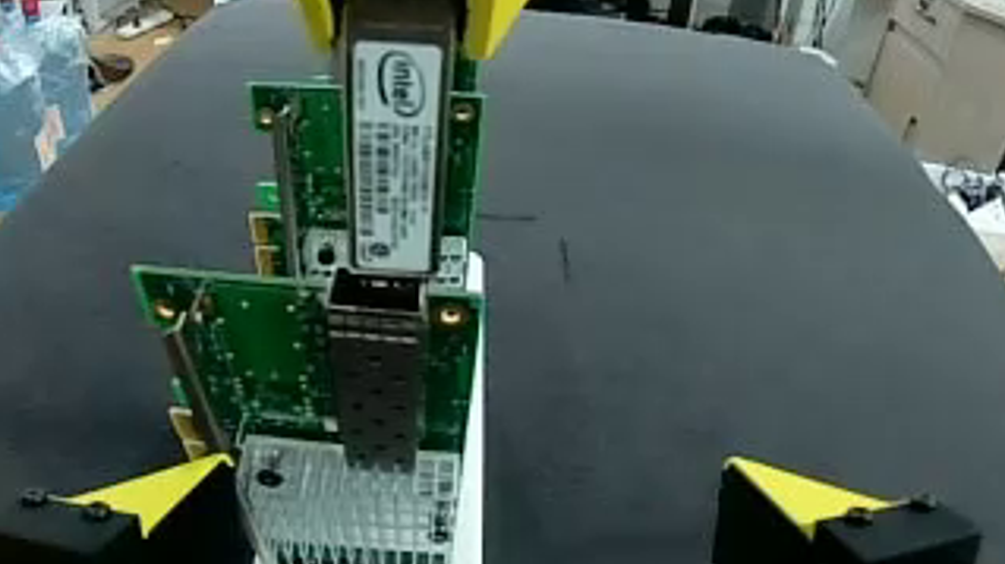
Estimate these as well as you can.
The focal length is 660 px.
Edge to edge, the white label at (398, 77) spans 13 mm.
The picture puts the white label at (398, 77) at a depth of 93 mm.
